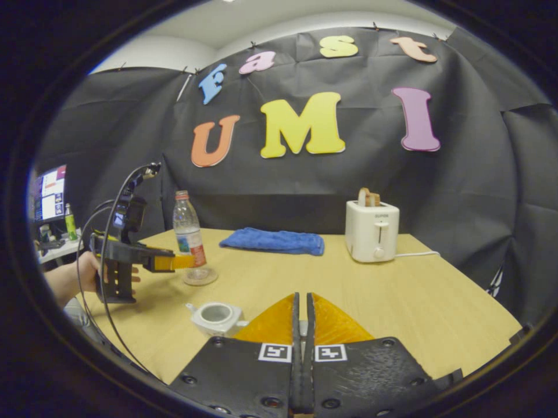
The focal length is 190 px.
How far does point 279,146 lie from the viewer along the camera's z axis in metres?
0.735

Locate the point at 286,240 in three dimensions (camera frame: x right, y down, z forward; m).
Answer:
(0.026, 0.123, 0.634)

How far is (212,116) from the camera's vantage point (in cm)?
89.2

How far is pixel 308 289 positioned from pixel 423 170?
0.580 meters

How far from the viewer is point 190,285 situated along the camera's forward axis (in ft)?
1.190

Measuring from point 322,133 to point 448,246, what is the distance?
2.338ft

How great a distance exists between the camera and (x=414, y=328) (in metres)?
0.161

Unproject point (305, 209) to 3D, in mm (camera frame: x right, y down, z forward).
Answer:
(103, 4, 715)

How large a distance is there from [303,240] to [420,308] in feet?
1.465

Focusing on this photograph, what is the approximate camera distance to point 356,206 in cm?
48.8

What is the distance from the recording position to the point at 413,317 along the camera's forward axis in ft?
0.620

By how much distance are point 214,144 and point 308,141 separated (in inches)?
19.75

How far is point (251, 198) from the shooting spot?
792 mm

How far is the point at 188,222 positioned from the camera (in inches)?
15.09

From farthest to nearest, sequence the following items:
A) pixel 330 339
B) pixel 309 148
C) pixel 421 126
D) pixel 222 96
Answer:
1. pixel 222 96
2. pixel 309 148
3. pixel 421 126
4. pixel 330 339

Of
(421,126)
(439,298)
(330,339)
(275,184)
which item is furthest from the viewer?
(275,184)

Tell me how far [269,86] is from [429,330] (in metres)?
1.112

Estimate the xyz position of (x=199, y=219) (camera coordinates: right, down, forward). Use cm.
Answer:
(-43.8, 6.2, 93.9)

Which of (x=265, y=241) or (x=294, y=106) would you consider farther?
(x=294, y=106)

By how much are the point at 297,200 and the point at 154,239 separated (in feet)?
2.252

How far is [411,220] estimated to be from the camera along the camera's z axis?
0.566 metres

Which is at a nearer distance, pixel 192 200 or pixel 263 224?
pixel 263 224

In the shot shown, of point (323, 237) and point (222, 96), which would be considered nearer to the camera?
point (323, 237)
